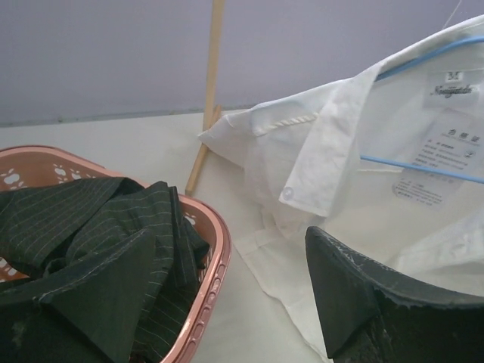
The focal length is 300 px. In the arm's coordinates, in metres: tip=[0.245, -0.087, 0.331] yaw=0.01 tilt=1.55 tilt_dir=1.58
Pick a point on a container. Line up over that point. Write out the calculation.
Container: pixel (27, 166)
Going straight down, the gripper lands at: (207, 322)
Gap right in the picture ≈ -0.228 m
Gap up in the picture ≈ 0.167 m
Picture right, in the arm's axes = (cos(yaw), sin(yaw)) = (cos(0.01), sin(0.01)) = (1.000, 0.010)
Picture up, in the arm's axes = (-sin(yaw), cos(yaw)) = (-0.010, 1.000)
Move = gap right × picture right + gap up × picture up = -0.228 × (1.000, 0.010) + 0.167 × (-0.010, 1.000) = (-0.230, 0.165) m
New position = tip + move = (0.245, -0.087) + (-0.230, 0.165) = (0.015, 0.078) m
Distance to move = √((-0.230)² + 0.165²) = 0.283 m
Lined up already (within 0.02 m)? 0.283 ≥ 0.02, so no
